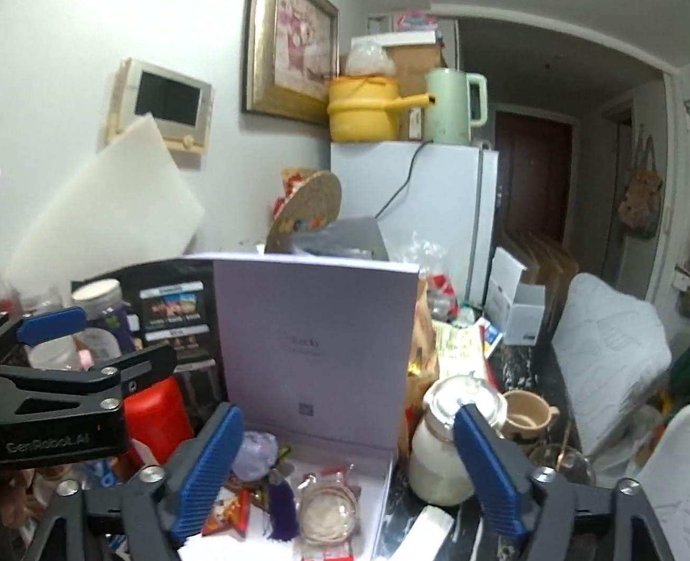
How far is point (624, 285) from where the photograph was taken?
1687mm

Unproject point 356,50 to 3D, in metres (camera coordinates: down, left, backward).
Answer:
(-0.672, -0.031, -0.776)

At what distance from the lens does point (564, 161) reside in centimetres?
286.5

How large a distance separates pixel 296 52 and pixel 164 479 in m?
0.99

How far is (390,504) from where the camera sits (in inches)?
12.87

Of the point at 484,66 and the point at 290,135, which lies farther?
the point at 484,66

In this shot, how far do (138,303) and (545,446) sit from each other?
523 millimetres

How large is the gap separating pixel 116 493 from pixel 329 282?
0.27 meters

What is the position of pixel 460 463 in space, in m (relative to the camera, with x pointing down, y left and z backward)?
(0.186, -0.120, -0.282)

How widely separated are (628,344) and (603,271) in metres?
2.62

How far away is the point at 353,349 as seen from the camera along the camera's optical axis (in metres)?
0.33

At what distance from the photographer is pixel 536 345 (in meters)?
0.69

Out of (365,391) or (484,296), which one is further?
(484,296)

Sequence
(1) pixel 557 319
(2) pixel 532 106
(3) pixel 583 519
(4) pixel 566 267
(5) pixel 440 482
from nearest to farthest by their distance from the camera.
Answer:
(3) pixel 583 519 < (5) pixel 440 482 < (1) pixel 557 319 < (4) pixel 566 267 < (2) pixel 532 106

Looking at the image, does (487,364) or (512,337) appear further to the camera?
(512,337)

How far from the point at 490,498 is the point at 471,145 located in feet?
3.17

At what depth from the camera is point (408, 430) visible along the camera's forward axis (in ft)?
1.13

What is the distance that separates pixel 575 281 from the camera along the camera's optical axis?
65.9cm

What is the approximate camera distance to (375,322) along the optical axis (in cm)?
31.5

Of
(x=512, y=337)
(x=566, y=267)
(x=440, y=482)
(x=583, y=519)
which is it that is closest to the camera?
(x=583, y=519)

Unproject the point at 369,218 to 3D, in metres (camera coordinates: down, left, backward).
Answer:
(-0.105, -0.041, -0.541)

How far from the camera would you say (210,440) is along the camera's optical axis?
0.10 meters

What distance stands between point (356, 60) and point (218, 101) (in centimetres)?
42.7
